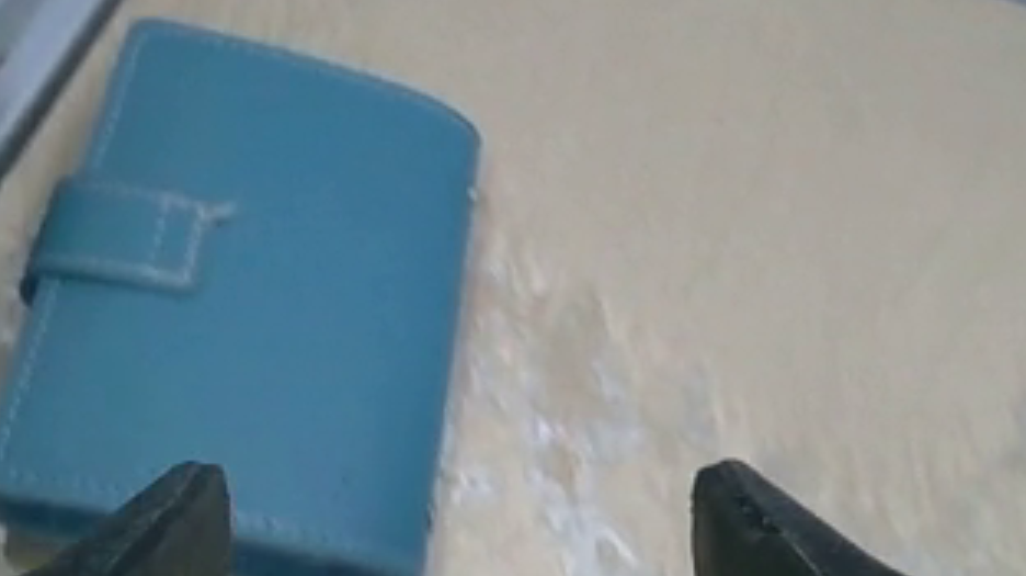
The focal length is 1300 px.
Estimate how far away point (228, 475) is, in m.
0.212
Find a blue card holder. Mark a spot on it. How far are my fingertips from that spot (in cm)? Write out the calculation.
Where the fingertips would meet: pixel (459, 487), depth: about 15.0 cm
Blue card holder: pixel (254, 248), depth: about 23.4 cm
Ahead = object depth - fingertip depth = 23.4 - 15.0 = 8.4 cm
Right of the fingertips: about -3.8 cm
Down from the fingertips: about -3.4 cm
Distance = sqrt(ahead^2 + right^2 + down^2) = sqrt(8.4^2 + (-3.8)^2 + (-3.4)^2) = 9.8 cm
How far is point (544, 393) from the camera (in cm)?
25.9
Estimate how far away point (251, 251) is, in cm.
23.4
